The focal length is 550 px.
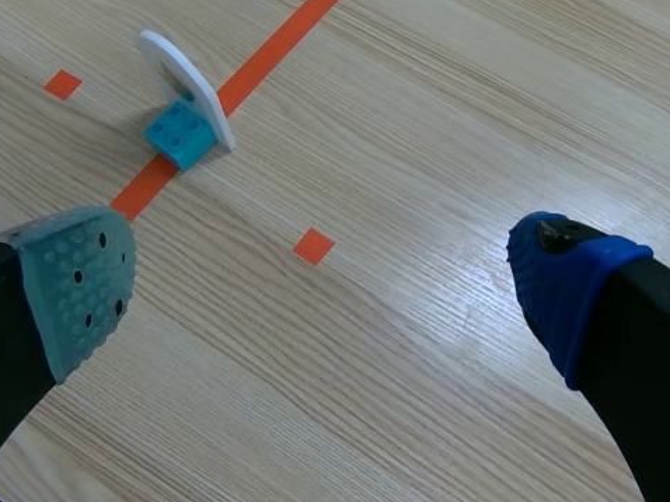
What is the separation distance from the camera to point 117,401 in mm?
324

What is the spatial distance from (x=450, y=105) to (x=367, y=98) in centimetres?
6.2

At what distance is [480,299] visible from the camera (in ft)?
1.14

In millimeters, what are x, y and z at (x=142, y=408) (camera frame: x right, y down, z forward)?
(-108, 89, 323)

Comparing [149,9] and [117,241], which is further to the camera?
[149,9]

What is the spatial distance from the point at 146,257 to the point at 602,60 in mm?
372

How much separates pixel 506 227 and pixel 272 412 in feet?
0.63

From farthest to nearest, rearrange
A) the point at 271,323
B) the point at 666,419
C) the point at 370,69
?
the point at 370,69 > the point at 271,323 > the point at 666,419

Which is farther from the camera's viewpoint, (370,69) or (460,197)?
(370,69)

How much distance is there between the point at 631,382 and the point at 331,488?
25.4 centimetres

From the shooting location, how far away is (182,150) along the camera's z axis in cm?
35.8

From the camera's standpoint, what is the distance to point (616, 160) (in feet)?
1.26

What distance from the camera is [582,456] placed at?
12.45 inches

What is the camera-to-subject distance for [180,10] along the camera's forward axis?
42.3 centimetres

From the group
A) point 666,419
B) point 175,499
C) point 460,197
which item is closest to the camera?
point 666,419

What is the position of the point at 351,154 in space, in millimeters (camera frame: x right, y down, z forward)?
(12, -67, 382)

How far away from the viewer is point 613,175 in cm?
38.1

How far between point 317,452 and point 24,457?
15.8 cm

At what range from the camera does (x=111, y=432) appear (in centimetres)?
31.8

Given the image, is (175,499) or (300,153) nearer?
(175,499)

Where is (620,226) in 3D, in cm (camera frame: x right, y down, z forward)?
(19.8, -1.7, 36.7)

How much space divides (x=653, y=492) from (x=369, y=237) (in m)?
0.28

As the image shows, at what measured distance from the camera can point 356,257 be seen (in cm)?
35.6
